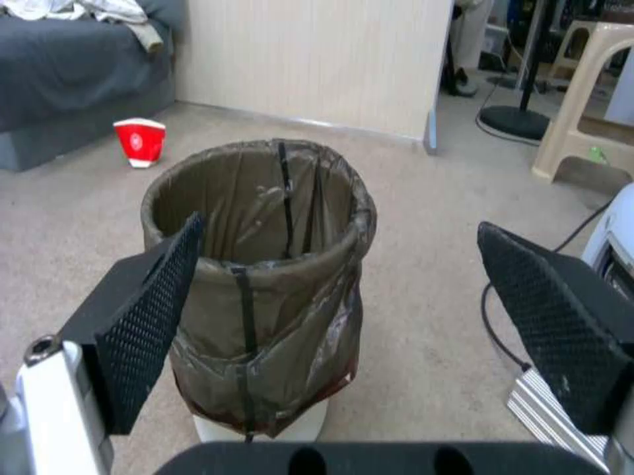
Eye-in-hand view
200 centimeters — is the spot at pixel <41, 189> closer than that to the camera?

Yes.

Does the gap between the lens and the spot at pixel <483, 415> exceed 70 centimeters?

No.

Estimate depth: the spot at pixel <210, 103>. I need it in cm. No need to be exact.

~147 centimeters.

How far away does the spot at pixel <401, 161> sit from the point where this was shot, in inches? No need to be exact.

~47 inches.

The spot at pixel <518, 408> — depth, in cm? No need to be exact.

~46 centimeters.

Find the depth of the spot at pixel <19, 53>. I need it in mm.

~815 millimeters.

